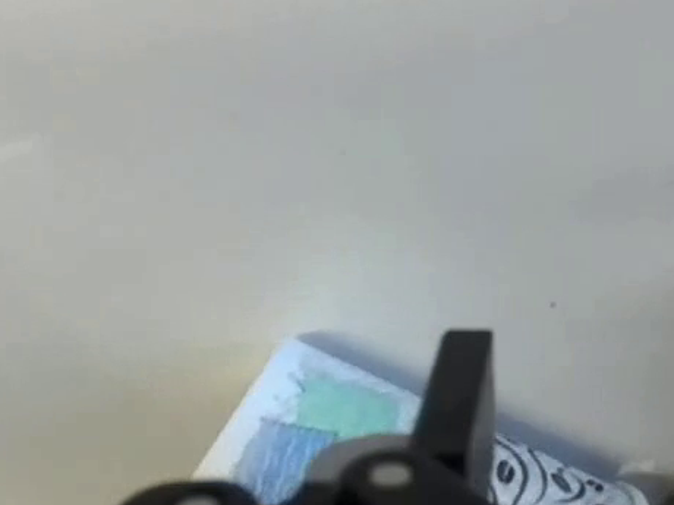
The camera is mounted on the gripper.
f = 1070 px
Q1. Check: the spot at pixel 71,461 nearer than 900 millimetres to camera?
A1. Yep.

Q2. For this photo, is the spot at pixel 16,359 or the spot at pixel 468,221 closer to the camera? Answer in a sentence.
A2. The spot at pixel 468,221 is closest.

Q3. Estimate how far from the lens the spot at pixel 594,21 is. Answer in millimetres. Tell me briefly.
A3. 249 millimetres from the camera.

Q4. please estimate depth for the spot at pixel 302,82
Answer in millimetres. Tell me briefly.
A4. Maybe 280 millimetres.

